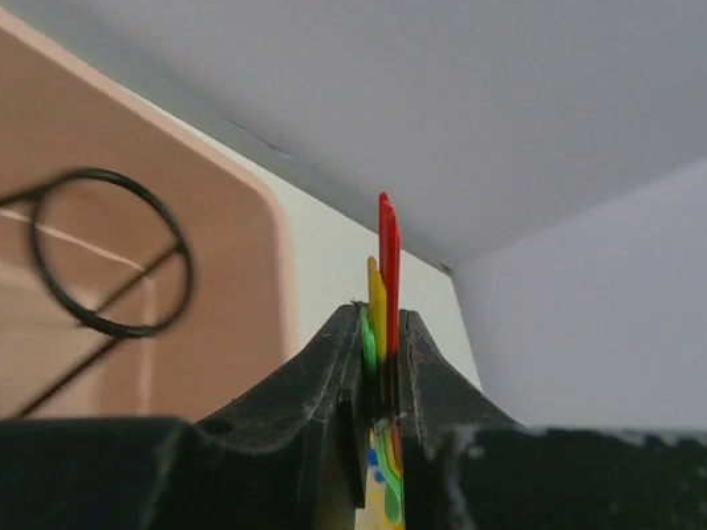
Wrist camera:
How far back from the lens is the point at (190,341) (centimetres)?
The point at (190,341) sits about 34.3 cm away.
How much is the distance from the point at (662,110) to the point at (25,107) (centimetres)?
Approximately 73.1 cm.
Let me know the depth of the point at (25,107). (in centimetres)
The camera is 27.0 cm from the point at (25,107).
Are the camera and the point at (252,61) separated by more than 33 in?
no
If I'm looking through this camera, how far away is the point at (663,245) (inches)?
33.1 in or so.
